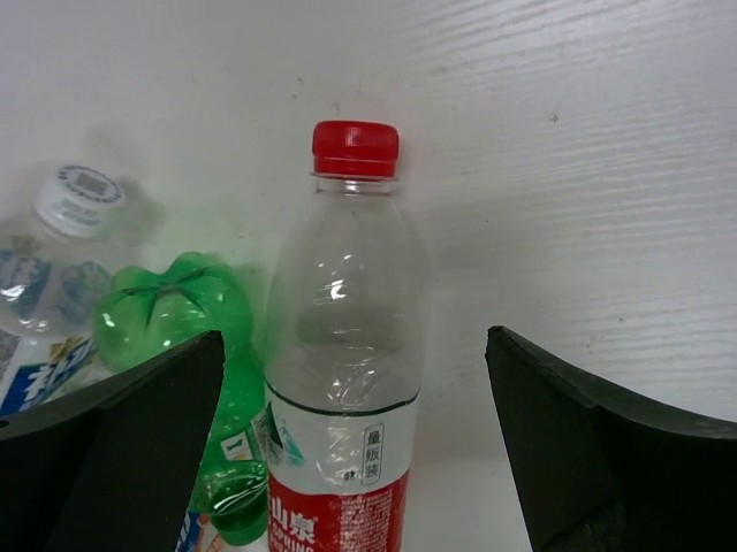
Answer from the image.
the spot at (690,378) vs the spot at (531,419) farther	spot at (690,378)
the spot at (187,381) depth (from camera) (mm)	119
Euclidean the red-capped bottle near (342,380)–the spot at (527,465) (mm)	75
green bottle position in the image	(173,316)
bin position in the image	Can't see any bin.
